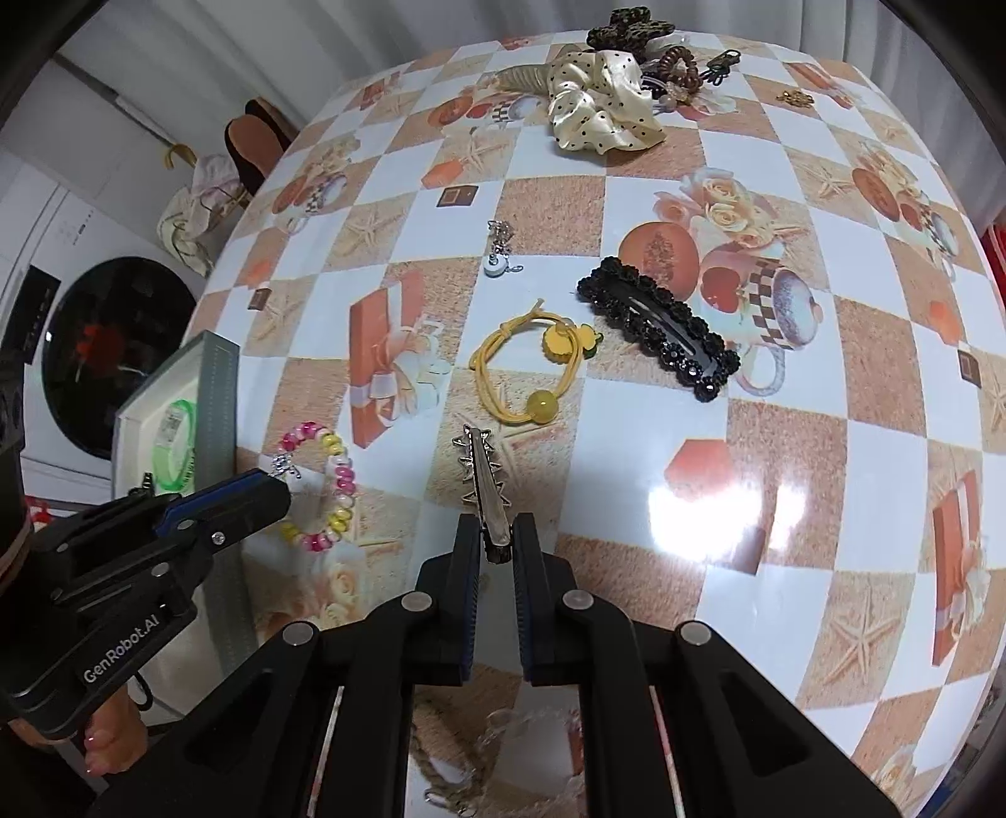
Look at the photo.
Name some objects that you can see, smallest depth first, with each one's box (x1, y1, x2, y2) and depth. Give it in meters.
1. black beaded hair clip: [577, 257, 741, 402]; 0.152 m
2. braided cord bracelet: [469, 299, 583, 425]; 0.162 m
3. silver charm: [482, 220, 524, 277]; 0.190 m
4. colorful beaded bracelet: [275, 422, 357, 552]; 0.193 m
5. gray storage box: [112, 331, 257, 676]; 0.215 m
6. green wristband: [152, 400, 196, 492]; 0.254 m

